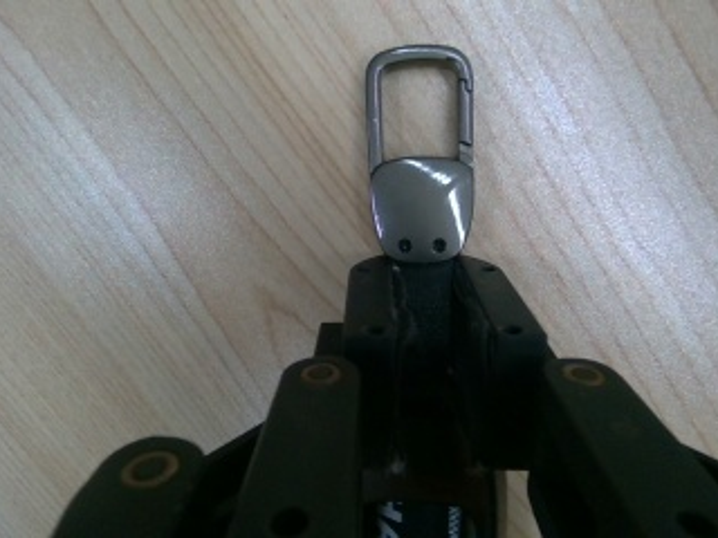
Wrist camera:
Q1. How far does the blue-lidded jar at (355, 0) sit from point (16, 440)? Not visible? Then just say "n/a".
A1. n/a

Q2. Does point (283, 301) sit beyond the 0.3 meters mark from the camera?
A2. no

Q3. Which object, point (716, 77) or point (227, 431), has more distance to the camera?
A3. point (227, 431)

Q4. Point (434, 137) from the metal keychain clip at (420, 158), distance? Not visible? Then just say "n/a".
A4. 0.021 meters

